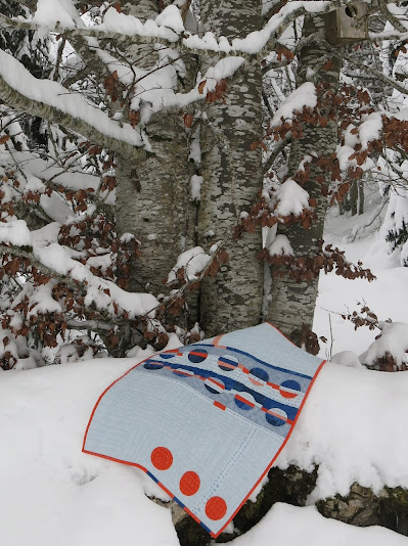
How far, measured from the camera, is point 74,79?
11.6 ft

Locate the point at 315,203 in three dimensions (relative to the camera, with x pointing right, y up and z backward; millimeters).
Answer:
(756, 469, -3121)

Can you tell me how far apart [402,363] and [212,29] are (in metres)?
2.69

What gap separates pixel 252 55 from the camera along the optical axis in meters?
2.39

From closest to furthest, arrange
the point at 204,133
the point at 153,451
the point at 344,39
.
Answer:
the point at 153,451, the point at 344,39, the point at 204,133

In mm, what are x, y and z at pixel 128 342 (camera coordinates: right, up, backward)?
(-484, -441, -3003)

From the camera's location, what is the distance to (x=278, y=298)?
10.9 feet

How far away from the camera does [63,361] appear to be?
2.98 m

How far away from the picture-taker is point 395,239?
459 inches

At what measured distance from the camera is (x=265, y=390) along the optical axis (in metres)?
2.03

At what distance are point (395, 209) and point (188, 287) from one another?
9.82 metres

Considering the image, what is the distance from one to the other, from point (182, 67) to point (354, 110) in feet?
4.57

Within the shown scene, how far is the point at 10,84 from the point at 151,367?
1.51 m

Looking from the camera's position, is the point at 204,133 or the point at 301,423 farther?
the point at 204,133

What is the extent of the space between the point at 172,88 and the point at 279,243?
4.24ft

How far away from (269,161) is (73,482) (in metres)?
2.51

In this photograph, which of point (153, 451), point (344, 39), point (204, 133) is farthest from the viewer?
point (204, 133)

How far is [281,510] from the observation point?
180 cm

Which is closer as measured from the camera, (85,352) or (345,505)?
(345,505)

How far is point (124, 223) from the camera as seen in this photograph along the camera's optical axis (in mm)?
3335

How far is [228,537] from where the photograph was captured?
5.96 feet

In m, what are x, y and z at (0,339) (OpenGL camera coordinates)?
(-1.27, -0.42, -2.95)

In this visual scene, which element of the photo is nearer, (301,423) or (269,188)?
(301,423)
